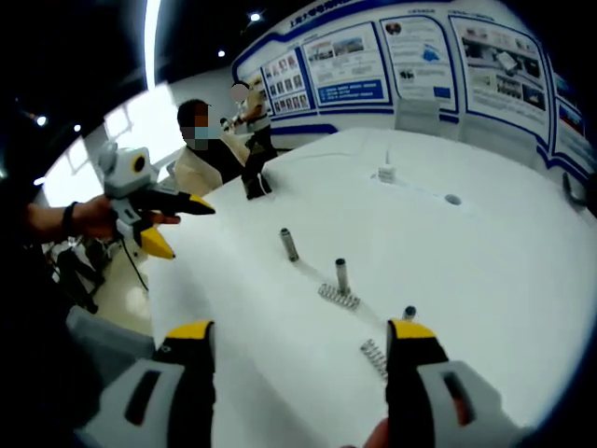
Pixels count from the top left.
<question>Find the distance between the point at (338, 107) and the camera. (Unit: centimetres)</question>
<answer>Estimated at 219.5cm.</answer>
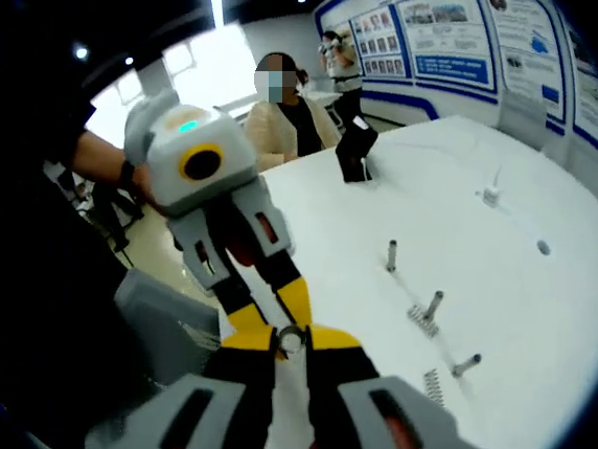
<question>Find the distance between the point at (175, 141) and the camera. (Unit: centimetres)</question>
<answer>Estimated at 9.8cm.</answer>
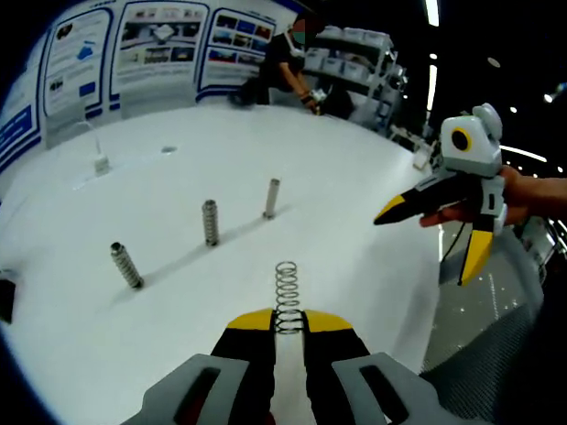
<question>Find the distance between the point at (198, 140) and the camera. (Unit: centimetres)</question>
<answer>Estimated at 45.7cm.</answer>
